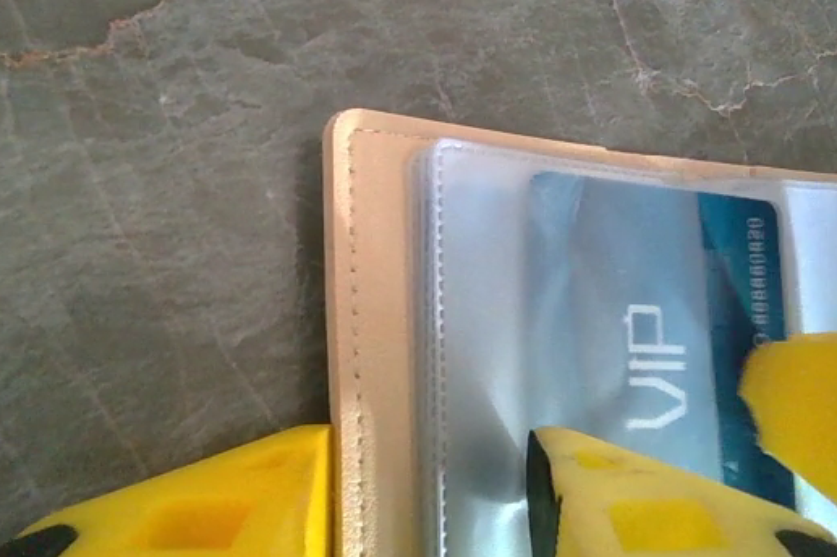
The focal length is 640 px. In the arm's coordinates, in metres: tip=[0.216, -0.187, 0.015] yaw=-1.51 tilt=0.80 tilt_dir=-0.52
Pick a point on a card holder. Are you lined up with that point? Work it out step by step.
Card holder: pixel (371, 324)
Spot straight below the gripper: (438, 463)
Gap right in the image ≈ -0.012 m
Gap up in the image ≈ 0.021 m
Image right, in the arm's axes = (cos(yaw), sin(yaw)) = (cos(-1.51), sin(-1.51)) = (0.061, -0.998)
Image up, in the arm's axes = (-sin(yaw), cos(yaw)) = (0.998, 0.061)
Move = gap right × image right + gap up × image up = -0.012 × (0.061, -0.998) + 0.021 × (0.998, 0.061) = (0.020, 0.013) m
New position = tip + move = (0.216, -0.187) + (0.020, 0.013) = (0.236, -0.174) m
Length of the move = √(0.020² + 0.013²) = 0.024 m
Lined up (within 0.02 m)? 0.024 ≥ 0.02, so no
